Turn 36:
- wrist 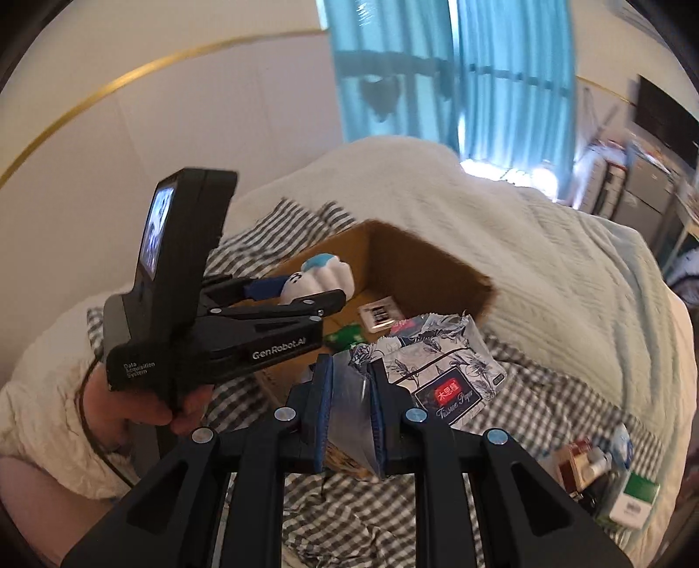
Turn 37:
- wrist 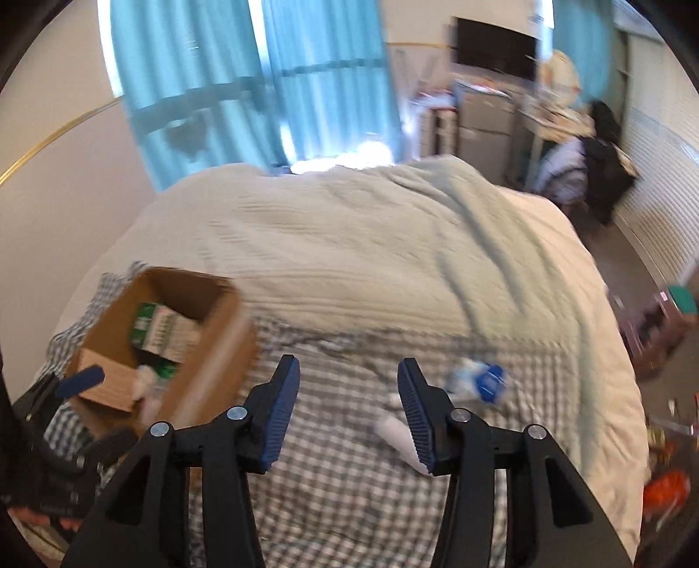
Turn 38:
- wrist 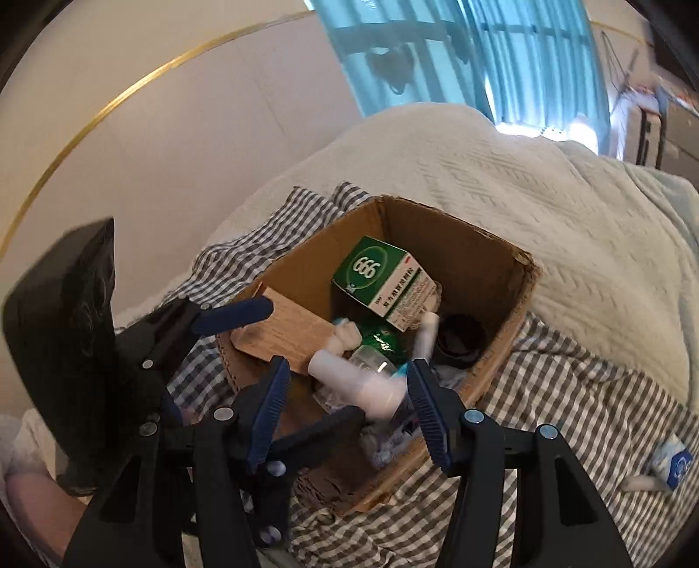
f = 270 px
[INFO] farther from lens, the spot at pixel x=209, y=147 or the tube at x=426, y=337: the spot at pixel x=209, y=147
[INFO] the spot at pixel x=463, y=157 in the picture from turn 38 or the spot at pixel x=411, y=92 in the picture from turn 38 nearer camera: the spot at pixel x=463, y=157 in the picture from turn 38
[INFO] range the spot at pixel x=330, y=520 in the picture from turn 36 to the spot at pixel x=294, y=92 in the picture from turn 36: 103 centimetres
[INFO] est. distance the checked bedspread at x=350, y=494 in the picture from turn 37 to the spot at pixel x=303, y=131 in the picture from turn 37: 259 centimetres
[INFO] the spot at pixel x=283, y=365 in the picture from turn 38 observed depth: 11 centimetres
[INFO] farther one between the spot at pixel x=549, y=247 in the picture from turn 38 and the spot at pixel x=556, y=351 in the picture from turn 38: the spot at pixel x=549, y=247 in the picture from turn 38
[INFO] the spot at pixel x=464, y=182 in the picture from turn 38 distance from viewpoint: 48 centimetres
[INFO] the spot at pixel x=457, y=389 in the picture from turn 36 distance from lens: 13 centimetres
